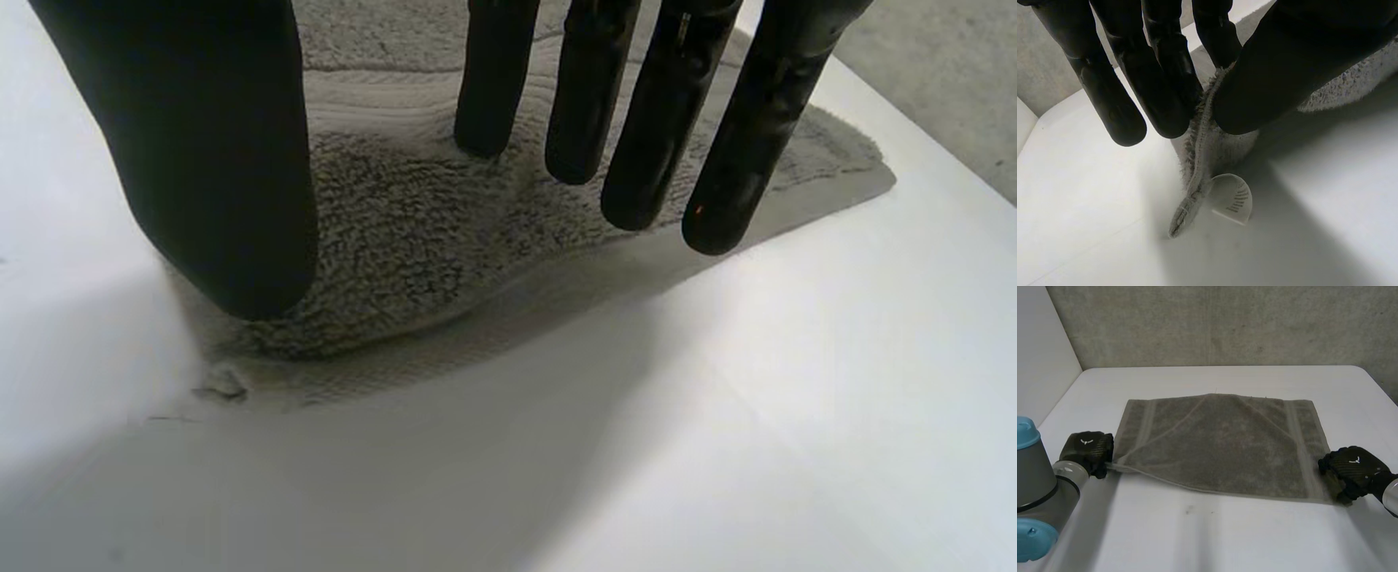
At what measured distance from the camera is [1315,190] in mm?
164

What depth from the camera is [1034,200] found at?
0.321 meters

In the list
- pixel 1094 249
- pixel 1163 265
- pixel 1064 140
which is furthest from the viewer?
pixel 1064 140

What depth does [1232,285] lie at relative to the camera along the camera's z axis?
14.5 cm

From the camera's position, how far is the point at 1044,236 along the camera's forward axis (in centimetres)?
25.4

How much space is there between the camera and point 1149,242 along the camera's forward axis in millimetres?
191

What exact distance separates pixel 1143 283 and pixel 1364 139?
16.7 centimetres

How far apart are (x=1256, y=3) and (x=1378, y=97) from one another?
43.7cm

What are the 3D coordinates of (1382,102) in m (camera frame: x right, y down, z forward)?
(0.122, -0.028, 0.192)

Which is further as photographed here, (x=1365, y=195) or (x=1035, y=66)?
(x=1035, y=66)

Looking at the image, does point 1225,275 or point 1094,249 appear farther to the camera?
point 1094,249

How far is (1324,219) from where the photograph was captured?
0.492 feet

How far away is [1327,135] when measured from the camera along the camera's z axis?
0.193m

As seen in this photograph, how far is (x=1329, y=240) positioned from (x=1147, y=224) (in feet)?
0.415

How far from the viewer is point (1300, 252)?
142 millimetres

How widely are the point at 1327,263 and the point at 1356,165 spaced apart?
64 mm

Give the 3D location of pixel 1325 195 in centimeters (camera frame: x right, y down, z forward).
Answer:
(6.8, 3.0, 16.0)

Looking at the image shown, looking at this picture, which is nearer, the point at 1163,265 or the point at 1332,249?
the point at 1332,249

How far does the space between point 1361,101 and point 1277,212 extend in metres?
0.107

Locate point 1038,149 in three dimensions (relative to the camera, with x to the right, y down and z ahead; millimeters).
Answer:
(-294, 11, 467)

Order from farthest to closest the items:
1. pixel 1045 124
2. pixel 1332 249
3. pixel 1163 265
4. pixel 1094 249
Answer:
1. pixel 1045 124
2. pixel 1094 249
3. pixel 1163 265
4. pixel 1332 249

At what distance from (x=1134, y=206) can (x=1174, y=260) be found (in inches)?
2.85

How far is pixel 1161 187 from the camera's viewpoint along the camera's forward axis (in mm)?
232
